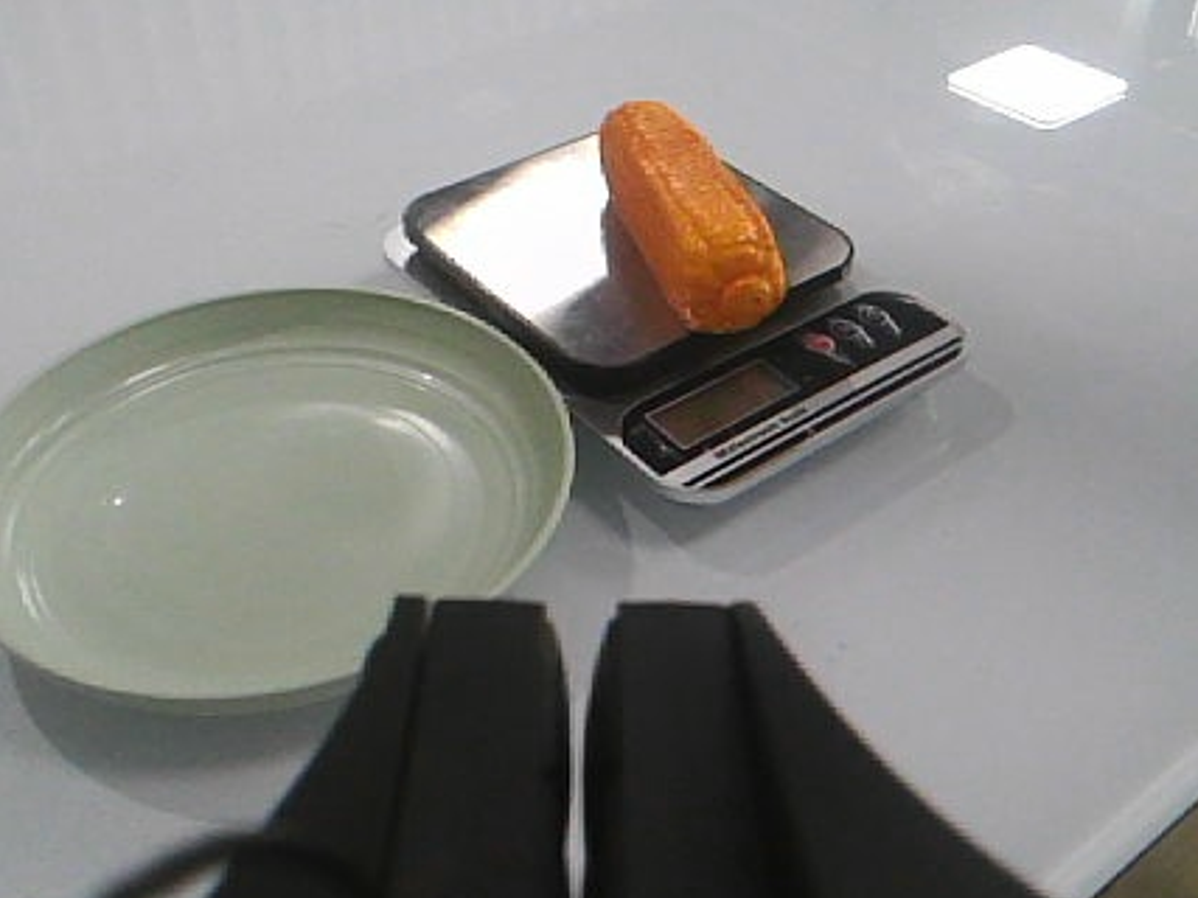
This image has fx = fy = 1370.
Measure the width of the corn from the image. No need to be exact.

roughly 43 mm

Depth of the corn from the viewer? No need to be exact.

470 mm, roughly.

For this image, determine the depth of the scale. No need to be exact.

532 mm or so.

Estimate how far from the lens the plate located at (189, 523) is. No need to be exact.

Around 453 mm.

